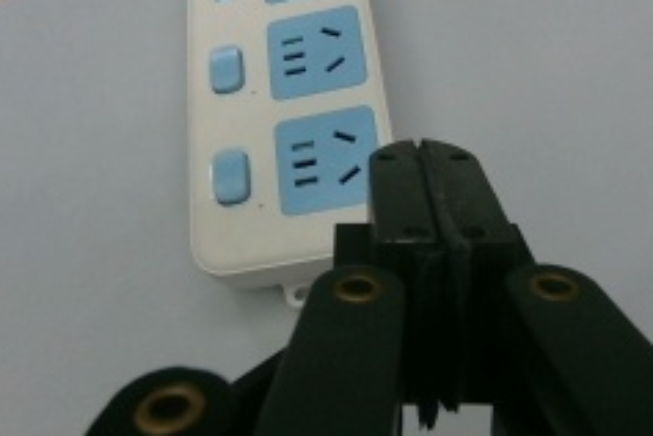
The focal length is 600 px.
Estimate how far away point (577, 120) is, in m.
0.223
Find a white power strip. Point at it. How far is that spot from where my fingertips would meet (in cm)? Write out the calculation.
Where the fingertips would meet: at (420, 189), depth ≈ 11.4 cm
White power strip: at (290, 120), depth ≈ 20.5 cm
Ahead = object depth − fingertip depth = 20.5 − 11.4 = 9.1 cm
Right of the fingertips ≈ -3.6 cm
Down from the fingertips ≈ -1.8 cm
Total distance = √(ahead² + right² + down²) = √(9.1² + (-3.6)² + (-1.8)²) = 10.0 cm
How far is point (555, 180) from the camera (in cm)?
21.5
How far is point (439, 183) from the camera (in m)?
0.100
